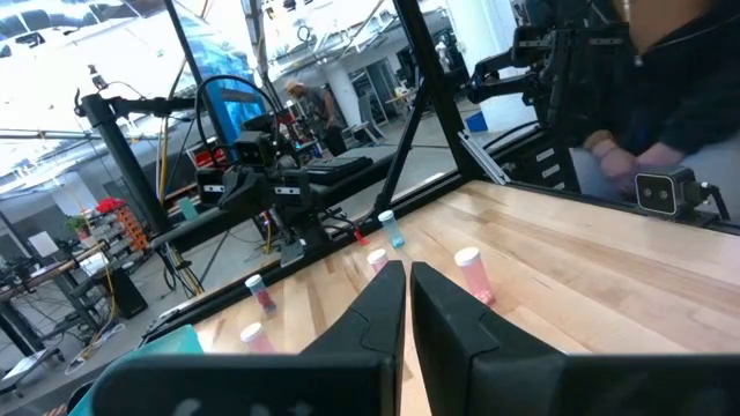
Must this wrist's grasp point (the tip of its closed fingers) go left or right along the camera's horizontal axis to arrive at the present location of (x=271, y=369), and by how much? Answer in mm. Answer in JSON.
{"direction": "left", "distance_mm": 20}

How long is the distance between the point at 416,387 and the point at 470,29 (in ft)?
12.074

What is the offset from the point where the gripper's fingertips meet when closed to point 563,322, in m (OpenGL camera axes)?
(0.151, -0.075, -0.205)

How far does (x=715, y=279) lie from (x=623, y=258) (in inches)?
2.70

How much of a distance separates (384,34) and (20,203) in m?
3.918

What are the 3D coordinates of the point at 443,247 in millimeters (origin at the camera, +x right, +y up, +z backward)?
(93, -49, -499)

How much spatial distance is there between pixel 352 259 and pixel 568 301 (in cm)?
32.4

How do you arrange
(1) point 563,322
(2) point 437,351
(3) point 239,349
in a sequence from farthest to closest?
(3) point 239,349 > (1) point 563,322 > (2) point 437,351

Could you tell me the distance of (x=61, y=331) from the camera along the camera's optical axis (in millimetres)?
3116

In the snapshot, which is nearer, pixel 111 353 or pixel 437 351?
pixel 437 351

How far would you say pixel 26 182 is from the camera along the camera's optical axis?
340.8cm

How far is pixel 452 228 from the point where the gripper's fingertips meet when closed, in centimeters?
44.4

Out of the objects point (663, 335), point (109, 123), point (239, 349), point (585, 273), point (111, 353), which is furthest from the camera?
point (111, 353)

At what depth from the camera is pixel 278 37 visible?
4.014 meters

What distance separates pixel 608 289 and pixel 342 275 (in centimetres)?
33.5

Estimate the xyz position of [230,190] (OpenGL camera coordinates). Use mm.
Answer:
(-203, 30, -532)

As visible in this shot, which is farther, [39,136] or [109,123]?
[39,136]

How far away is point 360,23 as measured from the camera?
4.124 meters

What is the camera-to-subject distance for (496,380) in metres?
0.048

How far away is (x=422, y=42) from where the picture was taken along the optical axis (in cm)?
69.0

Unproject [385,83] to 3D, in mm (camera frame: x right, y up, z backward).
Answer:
(138, 1431, -4193)

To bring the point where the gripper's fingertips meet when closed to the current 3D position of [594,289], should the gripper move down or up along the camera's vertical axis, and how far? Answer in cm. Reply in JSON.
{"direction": "down", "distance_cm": 5.1}

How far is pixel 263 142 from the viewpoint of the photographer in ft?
1.780

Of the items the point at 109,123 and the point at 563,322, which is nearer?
the point at 563,322

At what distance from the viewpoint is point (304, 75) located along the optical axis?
3.957 metres

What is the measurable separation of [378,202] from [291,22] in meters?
3.985

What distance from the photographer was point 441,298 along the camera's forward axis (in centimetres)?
7.9
